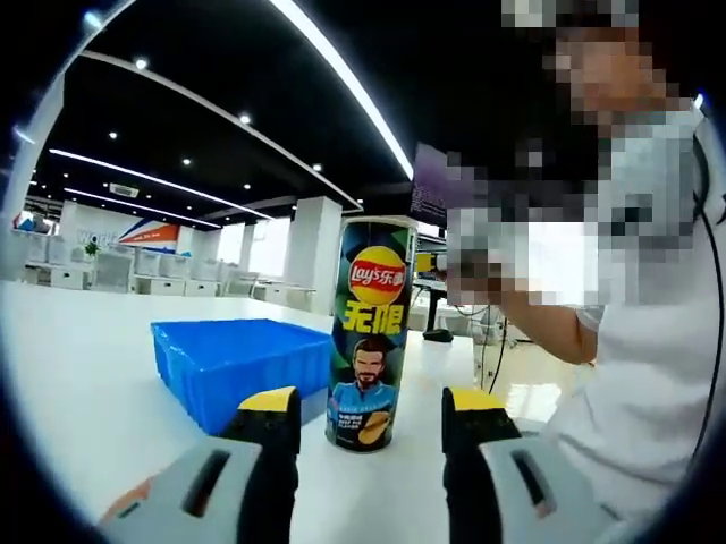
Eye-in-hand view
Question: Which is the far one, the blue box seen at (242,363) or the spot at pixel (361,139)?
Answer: the spot at pixel (361,139)

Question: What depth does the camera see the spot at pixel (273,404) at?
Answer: 0.08 m

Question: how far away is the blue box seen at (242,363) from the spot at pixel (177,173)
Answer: 5.25 m

